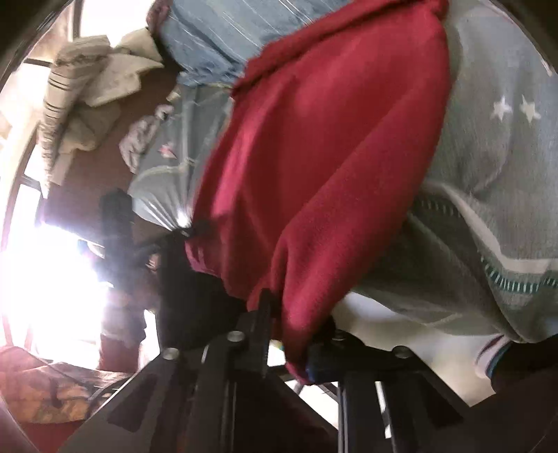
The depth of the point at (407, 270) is 10.1 cm.
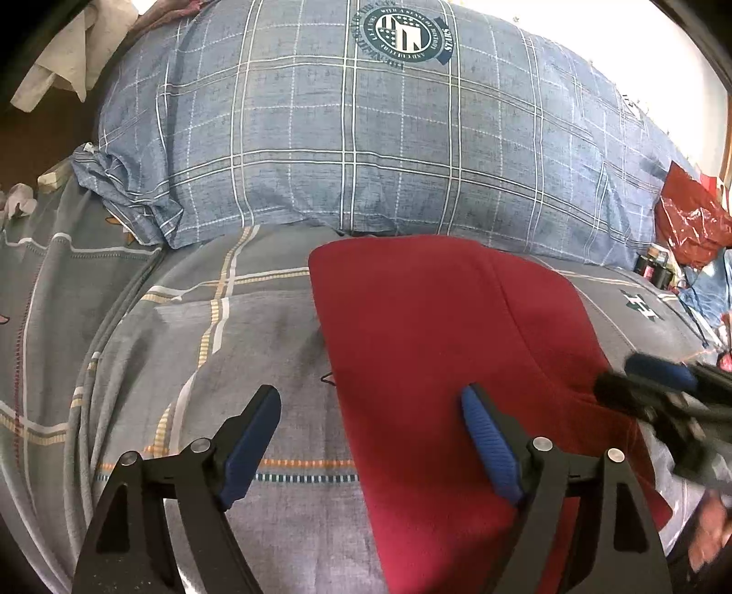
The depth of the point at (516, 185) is 38.9 cm.
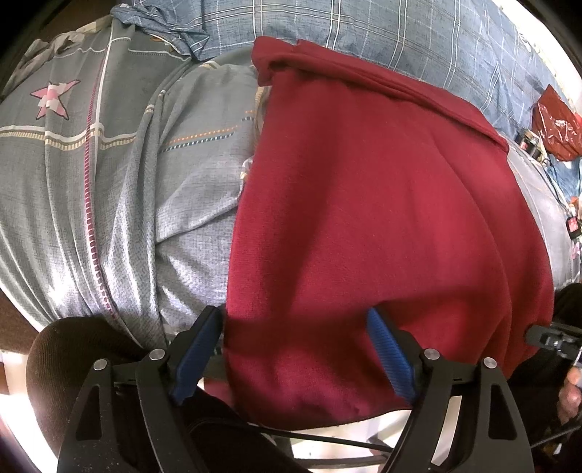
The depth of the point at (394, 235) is 13.9 cm.
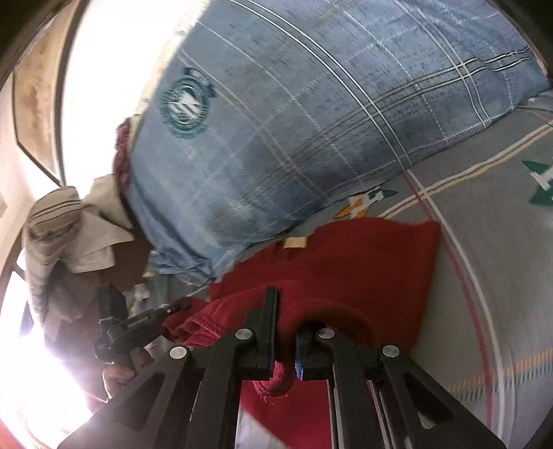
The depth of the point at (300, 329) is 8.4 cm.
